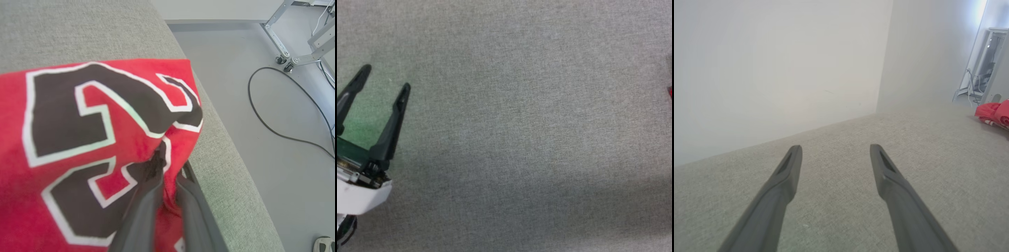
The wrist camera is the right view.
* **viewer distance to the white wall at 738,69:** 37.2 centimeters
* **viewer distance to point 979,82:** 152.6 centimeters
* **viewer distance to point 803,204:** 16.7 centimeters
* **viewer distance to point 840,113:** 62.1 centimeters
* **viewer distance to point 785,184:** 7.7 centimeters
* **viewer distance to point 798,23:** 41.2 centimeters
